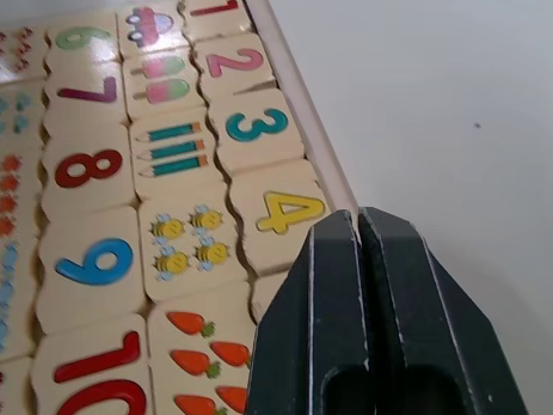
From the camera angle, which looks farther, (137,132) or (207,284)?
(137,132)

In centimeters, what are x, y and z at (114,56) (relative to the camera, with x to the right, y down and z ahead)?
(-6.4, -6.0, 18.8)

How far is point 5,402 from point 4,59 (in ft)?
0.454

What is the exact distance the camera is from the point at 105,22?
203 millimetres

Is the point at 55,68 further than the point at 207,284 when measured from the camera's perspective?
Yes

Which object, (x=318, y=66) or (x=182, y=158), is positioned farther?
(x=318, y=66)

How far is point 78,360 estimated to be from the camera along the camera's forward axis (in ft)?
0.394

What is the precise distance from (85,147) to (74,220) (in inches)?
1.15

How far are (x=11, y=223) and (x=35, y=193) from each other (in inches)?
0.46

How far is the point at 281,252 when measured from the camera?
13.3cm

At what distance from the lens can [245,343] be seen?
120 mm

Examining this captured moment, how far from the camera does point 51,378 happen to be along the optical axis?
0.388 ft

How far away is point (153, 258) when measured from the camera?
0.442ft

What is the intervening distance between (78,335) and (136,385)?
2.2cm

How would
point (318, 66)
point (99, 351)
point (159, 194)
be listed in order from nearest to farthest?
point (99, 351)
point (159, 194)
point (318, 66)

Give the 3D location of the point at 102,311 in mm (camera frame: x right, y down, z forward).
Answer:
(-46, 27, 127)

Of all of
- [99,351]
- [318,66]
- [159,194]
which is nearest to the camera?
[99,351]

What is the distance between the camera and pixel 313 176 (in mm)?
149

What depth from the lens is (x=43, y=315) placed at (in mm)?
128

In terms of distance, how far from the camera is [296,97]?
17.0cm

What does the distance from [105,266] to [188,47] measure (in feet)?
0.321

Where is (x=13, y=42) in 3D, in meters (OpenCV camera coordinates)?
(-0.110, -0.069, 0.200)

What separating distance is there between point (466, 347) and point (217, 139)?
0.116 m
